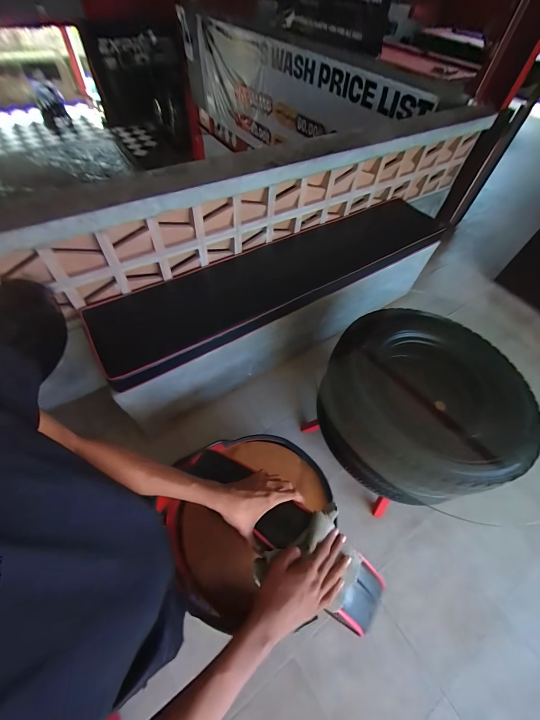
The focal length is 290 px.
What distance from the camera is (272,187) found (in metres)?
1.334

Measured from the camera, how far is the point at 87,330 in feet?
4.259

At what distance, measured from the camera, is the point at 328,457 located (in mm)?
1496

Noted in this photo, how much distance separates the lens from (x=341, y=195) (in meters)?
1.677

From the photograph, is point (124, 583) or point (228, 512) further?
point (228, 512)

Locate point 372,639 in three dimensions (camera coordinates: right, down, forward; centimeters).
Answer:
(39.5, 107.3, 110.2)

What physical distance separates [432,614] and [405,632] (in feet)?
0.499

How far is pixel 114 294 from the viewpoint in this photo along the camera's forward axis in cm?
128.3

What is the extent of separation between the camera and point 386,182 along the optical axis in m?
1.812

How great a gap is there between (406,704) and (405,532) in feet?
1.799

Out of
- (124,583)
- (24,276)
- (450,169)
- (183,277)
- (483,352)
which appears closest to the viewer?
(124,583)

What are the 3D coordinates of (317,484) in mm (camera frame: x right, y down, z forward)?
(184, 480, 1105)

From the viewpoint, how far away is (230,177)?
1.154 meters

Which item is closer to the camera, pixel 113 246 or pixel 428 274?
pixel 113 246

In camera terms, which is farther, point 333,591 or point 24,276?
point 24,276

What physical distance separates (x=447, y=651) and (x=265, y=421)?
1.181 m

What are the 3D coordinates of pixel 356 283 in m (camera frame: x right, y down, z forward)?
(0.496, -0.442, 1.648)

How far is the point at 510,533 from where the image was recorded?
1329 mm

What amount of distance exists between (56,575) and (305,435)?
1434mm

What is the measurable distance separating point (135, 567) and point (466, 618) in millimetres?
1520

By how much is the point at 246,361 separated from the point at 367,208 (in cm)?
131.9

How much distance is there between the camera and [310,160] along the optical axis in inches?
52.08

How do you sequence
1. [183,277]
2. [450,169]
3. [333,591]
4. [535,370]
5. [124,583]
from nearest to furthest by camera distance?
[124,583]
[333,591]
[183,277]
[535,370]
[450,169]
